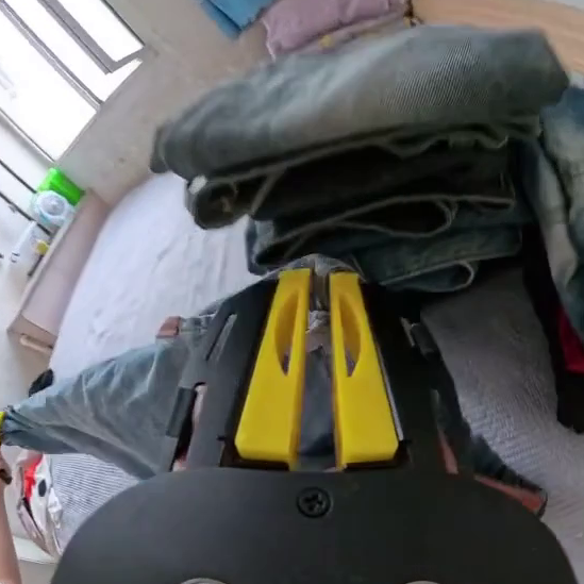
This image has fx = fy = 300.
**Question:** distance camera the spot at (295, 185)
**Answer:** about 7.7 in

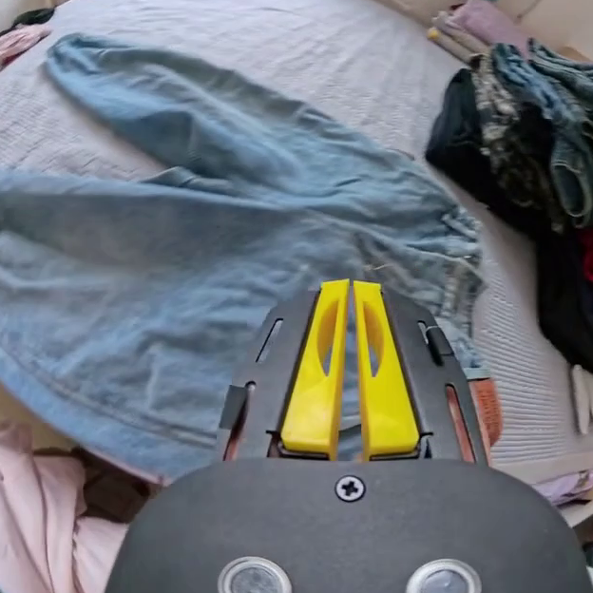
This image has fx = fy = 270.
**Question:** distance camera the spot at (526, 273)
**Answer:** about 17.4 in

